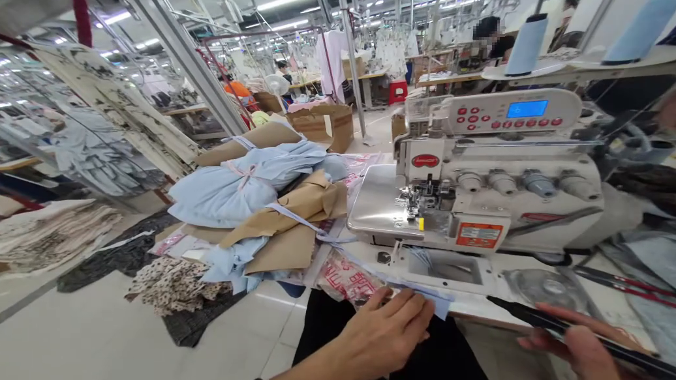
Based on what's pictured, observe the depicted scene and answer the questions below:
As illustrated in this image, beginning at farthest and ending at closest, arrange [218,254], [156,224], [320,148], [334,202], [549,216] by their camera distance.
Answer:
[156,224]
[320,148]
[334,202]
[218,254]
[549,216]

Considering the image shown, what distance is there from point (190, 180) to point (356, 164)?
1.472 ft

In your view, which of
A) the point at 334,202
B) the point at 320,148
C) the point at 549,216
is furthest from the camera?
the point at 320,148

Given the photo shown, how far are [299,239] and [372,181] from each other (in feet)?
0.64

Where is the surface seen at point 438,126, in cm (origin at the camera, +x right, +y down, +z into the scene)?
(13.1, -11.0, 25.8)

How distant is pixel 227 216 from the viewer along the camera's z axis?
0.46 metres

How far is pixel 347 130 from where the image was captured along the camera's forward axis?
85.06 inches

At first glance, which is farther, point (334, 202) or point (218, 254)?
point (334, 202)

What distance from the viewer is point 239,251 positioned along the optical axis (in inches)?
13.86

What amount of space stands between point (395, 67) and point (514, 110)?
13.720 ft

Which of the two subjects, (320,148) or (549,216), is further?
(320,148)

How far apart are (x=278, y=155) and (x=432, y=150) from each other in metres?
0.40

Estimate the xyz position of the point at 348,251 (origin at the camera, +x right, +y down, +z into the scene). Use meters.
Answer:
(0.022, 0.152, 0.401)

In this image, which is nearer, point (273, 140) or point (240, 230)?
point (240, 230)

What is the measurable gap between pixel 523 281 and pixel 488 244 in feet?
0.27

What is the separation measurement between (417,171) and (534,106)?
7.13 inches

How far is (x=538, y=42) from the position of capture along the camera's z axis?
1.091ft

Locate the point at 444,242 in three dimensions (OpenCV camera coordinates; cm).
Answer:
(17.6, 11.3, 34.7)

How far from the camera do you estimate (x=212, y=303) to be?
119.0cm

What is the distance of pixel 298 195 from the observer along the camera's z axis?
17.23 inches

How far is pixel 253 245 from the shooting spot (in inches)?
14.29

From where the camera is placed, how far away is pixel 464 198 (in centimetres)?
27.7

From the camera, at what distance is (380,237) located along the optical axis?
1.212 feet
